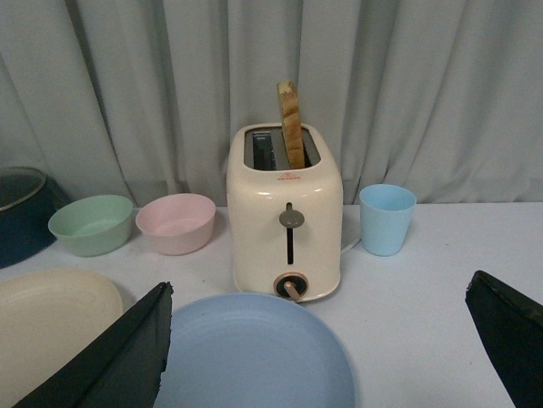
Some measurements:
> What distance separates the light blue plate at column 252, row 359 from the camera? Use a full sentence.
The distance from the camera to the light blue plate at column 252, row 359 is 36.8 centimeters.
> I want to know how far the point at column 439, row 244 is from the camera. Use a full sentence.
The distance between the lens and the point at column 439, row 244 is 53.5 centimeters.
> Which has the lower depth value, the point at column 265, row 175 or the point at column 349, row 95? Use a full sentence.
In the depth comparison of the point at column 265, row 175 and the point at column 349, row 95, the closer one is the point at column 265, row 175.
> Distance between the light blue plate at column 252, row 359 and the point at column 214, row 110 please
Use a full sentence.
The straight-line distance between the light blue plate at column 252, row 359 and the point at column 214, row 110 is 33.2 centimeters.
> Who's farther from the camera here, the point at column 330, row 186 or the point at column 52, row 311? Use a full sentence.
Measured from the camera, the farther of the point at column 330, row 186 and the point at column 52, row 311 is the point at column 52, row 311.
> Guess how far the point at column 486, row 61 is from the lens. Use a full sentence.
Along the camera's viewing axis, the point at column 486, row 61 is 48.6 centimeters out.
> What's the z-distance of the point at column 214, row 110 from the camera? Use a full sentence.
The distance from the camera to the point at column 214, row 110 is 51.6 centimeters.
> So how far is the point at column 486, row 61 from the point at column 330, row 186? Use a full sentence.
Measured point to point, the point at column 486, row 61 and the point at column 330, row 186 are 31.4 centimeters apart.
